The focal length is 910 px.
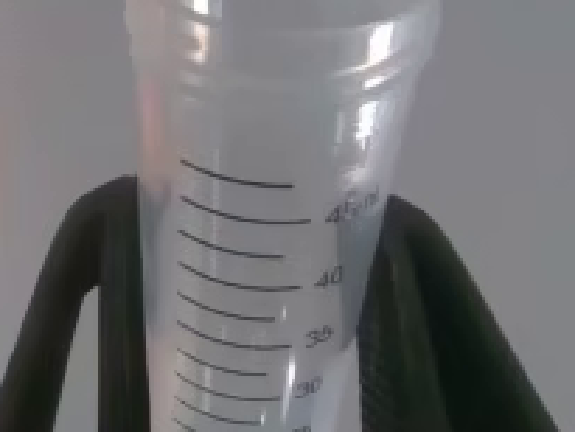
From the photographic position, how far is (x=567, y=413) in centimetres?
35.5

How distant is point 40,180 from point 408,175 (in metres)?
0.127

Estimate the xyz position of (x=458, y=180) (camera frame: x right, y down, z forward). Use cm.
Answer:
(5.6, -1.1, 31.5)

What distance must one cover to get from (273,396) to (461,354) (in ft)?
0.104

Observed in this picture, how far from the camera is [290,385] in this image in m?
0.119

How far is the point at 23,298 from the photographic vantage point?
0.336 metres

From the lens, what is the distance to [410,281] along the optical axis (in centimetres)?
10.6

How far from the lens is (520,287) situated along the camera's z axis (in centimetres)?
33.2

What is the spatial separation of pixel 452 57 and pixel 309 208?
202 millimetres

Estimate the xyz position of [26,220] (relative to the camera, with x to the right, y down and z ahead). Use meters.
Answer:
(-0.095, 0.002, 0.322)

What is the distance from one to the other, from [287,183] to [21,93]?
0.721 feet

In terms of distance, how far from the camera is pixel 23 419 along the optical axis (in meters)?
0.085

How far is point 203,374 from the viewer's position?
0.386 feet

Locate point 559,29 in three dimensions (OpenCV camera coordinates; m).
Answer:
(0.082, -0.056, 0.293)

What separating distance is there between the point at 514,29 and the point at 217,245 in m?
0.208

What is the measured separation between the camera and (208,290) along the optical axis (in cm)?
11.2

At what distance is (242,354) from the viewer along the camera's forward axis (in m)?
0.115
